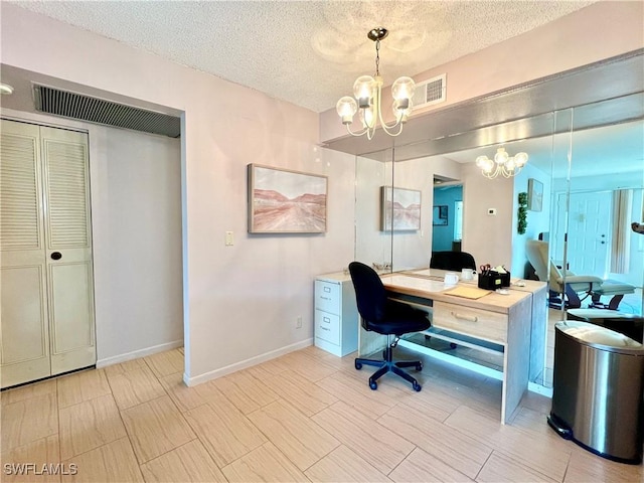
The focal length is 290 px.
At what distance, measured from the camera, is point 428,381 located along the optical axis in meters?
2.46

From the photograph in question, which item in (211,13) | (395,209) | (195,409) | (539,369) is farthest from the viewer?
(395,209)

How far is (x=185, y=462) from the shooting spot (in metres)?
1.62

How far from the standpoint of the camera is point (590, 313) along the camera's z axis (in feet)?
6.88

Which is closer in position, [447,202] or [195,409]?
[195,409]

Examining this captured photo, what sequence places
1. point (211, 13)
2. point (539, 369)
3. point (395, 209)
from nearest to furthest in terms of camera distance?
1. point (211, 13)
2. point (539, 369)
3. point (395, 209)

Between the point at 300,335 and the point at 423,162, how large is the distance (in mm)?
2265

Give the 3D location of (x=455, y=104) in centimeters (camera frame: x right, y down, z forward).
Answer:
(96, -99, 211)

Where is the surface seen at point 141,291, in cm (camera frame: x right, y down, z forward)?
(-179, 49, 290)

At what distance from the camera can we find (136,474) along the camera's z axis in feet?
5.02

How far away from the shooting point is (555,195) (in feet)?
7.44

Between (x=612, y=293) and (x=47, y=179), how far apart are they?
14.9ft

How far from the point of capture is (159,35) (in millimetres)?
1873

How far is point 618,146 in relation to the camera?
227 centimetres

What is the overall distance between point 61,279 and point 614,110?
445 centimetres

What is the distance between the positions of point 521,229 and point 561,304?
2.20 ft

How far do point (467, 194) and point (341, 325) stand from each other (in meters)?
1.76

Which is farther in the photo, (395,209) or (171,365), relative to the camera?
(395,209)

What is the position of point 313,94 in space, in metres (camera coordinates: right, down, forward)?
(-0.08, -1.35, 2.67)

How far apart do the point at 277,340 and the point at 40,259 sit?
6.93 ft

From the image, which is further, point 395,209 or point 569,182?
point 395,209

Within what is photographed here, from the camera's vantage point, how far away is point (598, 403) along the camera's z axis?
65.9 inches

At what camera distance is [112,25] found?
1.78m
